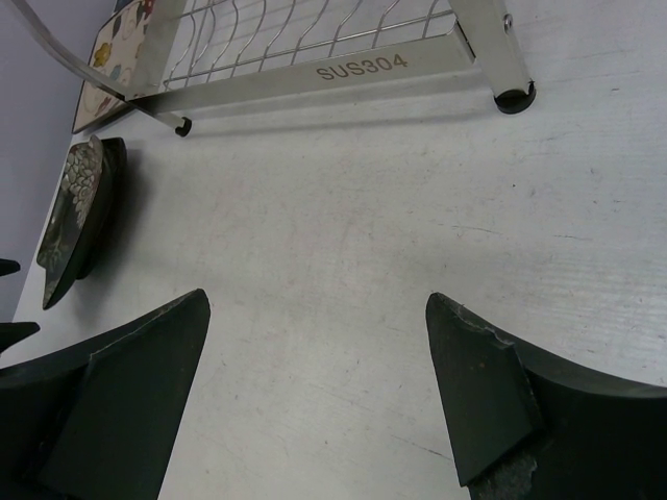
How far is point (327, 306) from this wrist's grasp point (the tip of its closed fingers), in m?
0.153

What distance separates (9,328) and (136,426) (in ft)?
1.284

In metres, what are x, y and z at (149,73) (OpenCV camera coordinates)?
(-0.199, -0.197, 0.436)

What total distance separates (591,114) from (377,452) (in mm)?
233

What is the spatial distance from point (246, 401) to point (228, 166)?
23.1 centimetres

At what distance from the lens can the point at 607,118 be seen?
0.219 m

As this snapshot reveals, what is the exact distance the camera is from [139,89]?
428 millimetres

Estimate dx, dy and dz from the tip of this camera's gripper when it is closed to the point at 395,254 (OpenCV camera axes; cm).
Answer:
(4.8, -1.7, 12.8)

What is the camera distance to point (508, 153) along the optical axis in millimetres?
247

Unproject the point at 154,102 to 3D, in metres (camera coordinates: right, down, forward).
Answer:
(-0.178, -0.152, 0.402)

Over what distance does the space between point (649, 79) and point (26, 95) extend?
87.6 centimetres

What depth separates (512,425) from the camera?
0.079 meters

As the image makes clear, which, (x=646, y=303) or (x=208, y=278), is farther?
(x=208, y=278)

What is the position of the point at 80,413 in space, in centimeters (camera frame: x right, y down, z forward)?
(-4.7, 2.9, 7.5)

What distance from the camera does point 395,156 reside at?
29.6cm

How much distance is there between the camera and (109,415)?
8.5 cm

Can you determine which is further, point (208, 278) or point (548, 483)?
point (208, 278)

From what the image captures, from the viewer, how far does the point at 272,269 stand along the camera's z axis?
0.344 meters

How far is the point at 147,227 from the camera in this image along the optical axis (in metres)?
0.486

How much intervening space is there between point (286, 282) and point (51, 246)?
0.468 meters

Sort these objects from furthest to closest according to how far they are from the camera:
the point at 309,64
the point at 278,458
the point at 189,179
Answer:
the point at 189,179 > the point at 278,458 > the point at 309,64

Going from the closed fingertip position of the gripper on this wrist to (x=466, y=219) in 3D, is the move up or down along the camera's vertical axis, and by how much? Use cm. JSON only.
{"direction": "up", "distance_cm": 3.9}

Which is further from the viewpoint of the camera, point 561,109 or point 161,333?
point 561,109

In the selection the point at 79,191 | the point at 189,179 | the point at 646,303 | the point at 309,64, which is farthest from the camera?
the point at 79,191

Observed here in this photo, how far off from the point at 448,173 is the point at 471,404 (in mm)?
193

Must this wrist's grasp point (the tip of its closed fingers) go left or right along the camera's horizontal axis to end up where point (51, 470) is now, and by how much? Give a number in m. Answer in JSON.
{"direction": "left", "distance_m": 0.042}

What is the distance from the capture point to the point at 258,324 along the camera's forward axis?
13.32 inches
